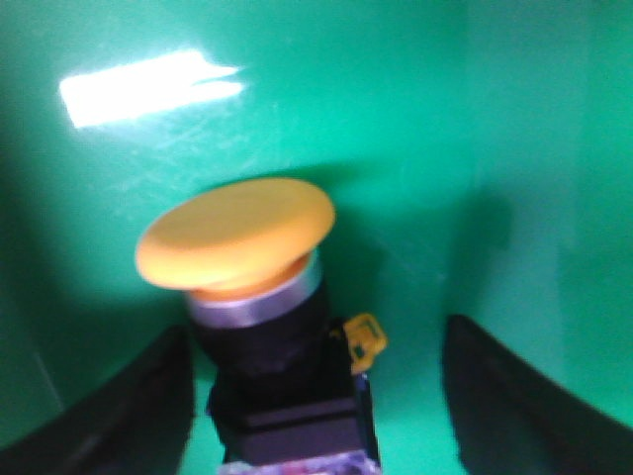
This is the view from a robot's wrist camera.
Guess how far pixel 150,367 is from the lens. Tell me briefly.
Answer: That's 9.1 cm.
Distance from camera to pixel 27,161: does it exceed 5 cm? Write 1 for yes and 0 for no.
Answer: 1
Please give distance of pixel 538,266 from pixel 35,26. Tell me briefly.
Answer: ~12.4 cm
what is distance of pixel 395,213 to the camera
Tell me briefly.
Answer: 11.5 cm.
